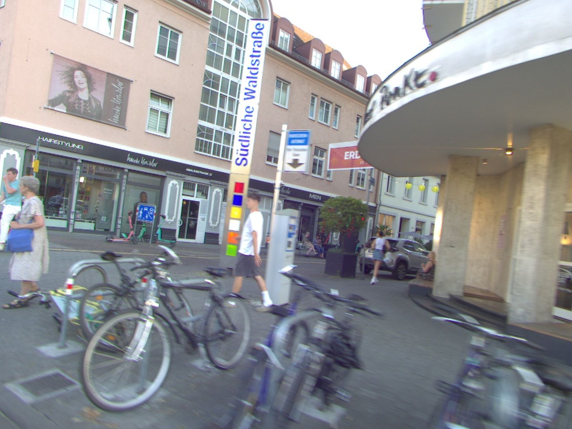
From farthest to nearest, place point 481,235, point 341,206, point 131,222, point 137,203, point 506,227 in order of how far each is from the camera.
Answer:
point 137,203 → point 131,222 → point 341,206 → point 481,235 → point 506,227

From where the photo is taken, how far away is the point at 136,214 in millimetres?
16399

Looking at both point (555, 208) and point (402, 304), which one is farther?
point (402, 304)

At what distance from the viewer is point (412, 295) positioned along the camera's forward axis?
29.3 feet

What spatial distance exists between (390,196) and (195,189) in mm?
17051

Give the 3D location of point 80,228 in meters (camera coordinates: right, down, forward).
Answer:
(-8.89, 0.61, 15.00)

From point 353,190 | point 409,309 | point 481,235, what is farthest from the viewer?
point 353,190

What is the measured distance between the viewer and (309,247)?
1955 cm

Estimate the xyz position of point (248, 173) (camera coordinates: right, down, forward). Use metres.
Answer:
(-0.92, -0.97, 8.68)

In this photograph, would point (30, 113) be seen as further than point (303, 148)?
Yes

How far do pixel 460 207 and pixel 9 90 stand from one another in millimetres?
15766

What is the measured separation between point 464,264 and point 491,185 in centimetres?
316

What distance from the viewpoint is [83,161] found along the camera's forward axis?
48.0ft

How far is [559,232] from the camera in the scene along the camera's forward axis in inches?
239

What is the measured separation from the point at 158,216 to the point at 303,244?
7.69m

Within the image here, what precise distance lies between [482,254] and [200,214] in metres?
13.0

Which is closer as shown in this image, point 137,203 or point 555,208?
point 555,208

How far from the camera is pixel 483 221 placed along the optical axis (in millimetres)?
10400

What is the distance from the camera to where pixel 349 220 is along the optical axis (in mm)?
12455

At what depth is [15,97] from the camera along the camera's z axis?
43.0ft

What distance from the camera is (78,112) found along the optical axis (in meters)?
14.5

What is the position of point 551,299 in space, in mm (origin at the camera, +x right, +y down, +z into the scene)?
(4468, 1390, 6054)

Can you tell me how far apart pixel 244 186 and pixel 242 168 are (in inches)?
16.9
